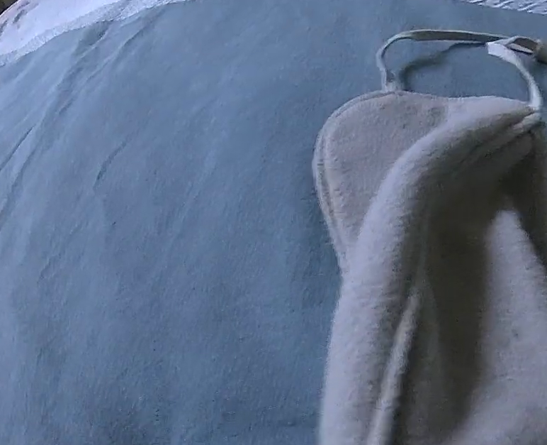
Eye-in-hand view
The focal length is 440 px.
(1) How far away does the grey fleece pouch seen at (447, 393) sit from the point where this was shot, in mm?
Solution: Approximately 68 mm
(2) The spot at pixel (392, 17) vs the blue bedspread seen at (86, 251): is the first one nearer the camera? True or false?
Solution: False
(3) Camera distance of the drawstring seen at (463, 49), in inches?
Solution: Approximately 5.9 in
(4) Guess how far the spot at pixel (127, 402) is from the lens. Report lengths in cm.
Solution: Approximately 10.7 cm
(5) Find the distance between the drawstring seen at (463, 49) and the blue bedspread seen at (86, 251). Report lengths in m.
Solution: Approximately 0.153 m
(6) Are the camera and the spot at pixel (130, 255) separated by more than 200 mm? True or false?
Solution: False
